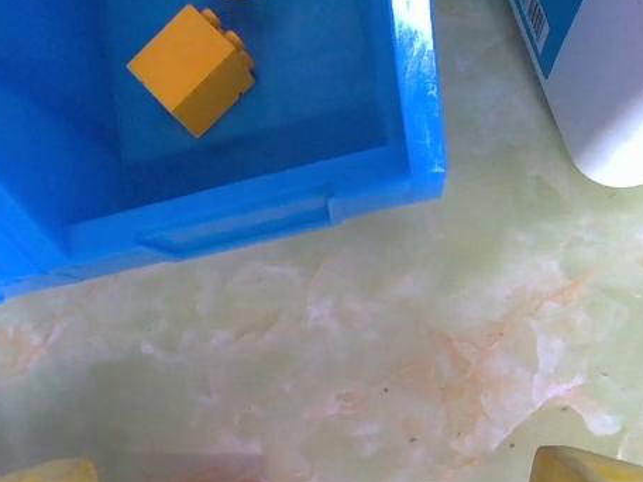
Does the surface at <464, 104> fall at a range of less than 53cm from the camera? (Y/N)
Y
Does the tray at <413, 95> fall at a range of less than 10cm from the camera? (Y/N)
N
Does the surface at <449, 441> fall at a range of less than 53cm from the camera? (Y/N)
Y
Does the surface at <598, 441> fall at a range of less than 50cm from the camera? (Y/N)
Y
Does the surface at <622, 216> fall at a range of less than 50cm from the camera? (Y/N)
Y
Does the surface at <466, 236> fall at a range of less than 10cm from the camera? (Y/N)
N
